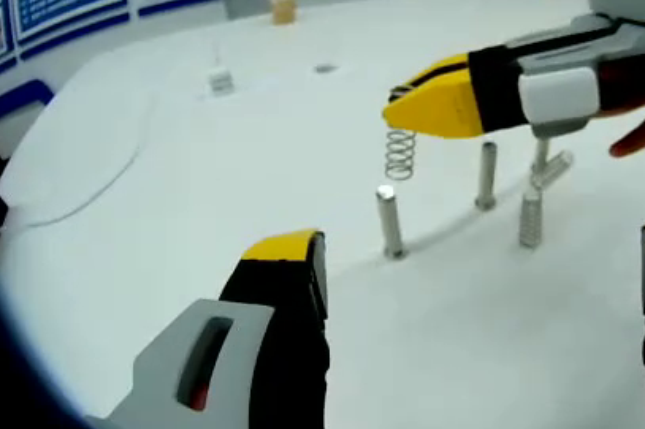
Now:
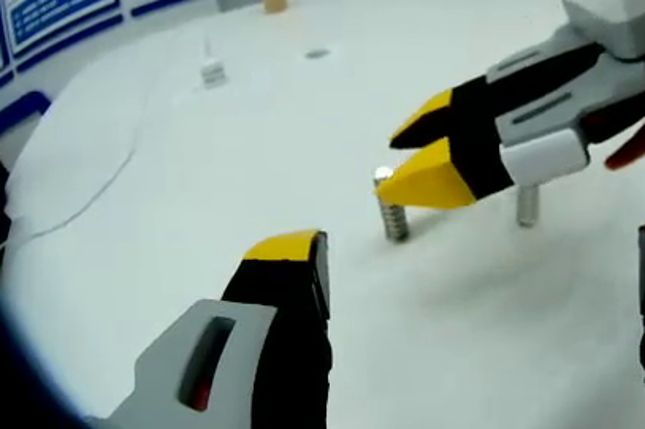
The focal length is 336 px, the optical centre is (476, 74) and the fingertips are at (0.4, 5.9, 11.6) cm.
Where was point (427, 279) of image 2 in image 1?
[427, 291]
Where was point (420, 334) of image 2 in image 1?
[418, 344]
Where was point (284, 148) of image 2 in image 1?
[289, 159]
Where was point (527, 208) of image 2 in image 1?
[530, 228]
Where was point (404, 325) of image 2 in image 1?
[403, 334]
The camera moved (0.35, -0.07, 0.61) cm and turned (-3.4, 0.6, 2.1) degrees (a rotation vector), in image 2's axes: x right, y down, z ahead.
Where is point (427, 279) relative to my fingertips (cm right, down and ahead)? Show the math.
Match in image 1: (427, 291)
Lens distortion: too large to triangulate
Estimated depth ~ 17.3 cm
Right of the camera ~ -3.0 cm
Down from the camera ~ 12.3 cm
From the fingertips = (right, down, depth) - fingertips = (-3.0, 12.3, 17.3) - (0.4, 5.9, 11.6) = (-3.4, 6.4, 5.7) cm
Between the fingers? no
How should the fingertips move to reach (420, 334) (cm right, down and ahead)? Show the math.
Match in image 1: (418, 344)
Lens distortion: too large to triangulate
Estimated depth ~ 13.9 cm
Right of the camera ~ -3.0 cm
Down from the camera ~ 14.1 cm
From the fingertips = (right, down, depth) - fingertips = (-3.0, 14.1, 13.9) - (0.4, 5.9, 11.6) = (-3.4, 8.2, 2.3) cm
Between the fingers? no
